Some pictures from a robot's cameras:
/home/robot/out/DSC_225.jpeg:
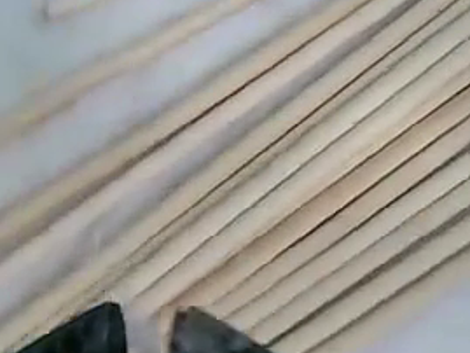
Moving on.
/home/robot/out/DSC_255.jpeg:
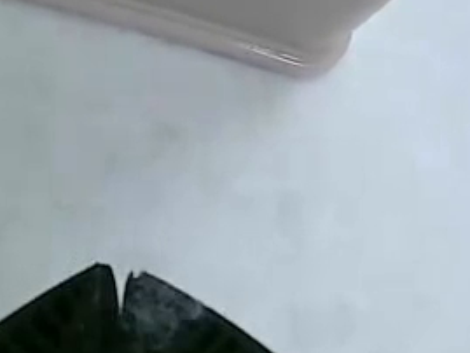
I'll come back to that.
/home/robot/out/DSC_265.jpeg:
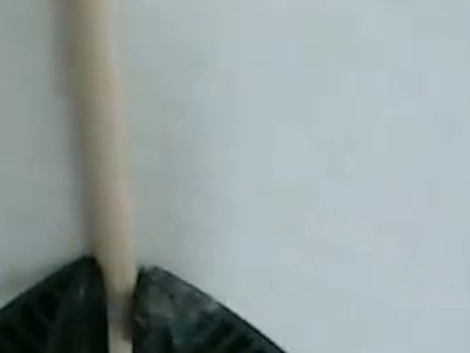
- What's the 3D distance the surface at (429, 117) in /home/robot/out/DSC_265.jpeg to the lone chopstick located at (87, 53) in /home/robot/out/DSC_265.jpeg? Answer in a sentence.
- They're about 5.4 centimetres apart.
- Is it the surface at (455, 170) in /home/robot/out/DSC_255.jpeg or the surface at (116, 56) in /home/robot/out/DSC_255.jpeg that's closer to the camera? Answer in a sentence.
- The surface at (116, 56) in /home/robot/out/DSC_255.jpeg is in front.
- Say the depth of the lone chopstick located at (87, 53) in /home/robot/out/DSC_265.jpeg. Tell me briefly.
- About 11.8 centimetres.
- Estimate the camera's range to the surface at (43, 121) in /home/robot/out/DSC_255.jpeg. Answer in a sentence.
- It's roughly 18.7 centimetres from the lens.
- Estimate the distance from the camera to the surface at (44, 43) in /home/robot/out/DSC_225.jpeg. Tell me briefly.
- Close to 20.5 centimetres.
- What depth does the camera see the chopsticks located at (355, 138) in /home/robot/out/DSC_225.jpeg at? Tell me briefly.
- 20.5 centimetres or so.
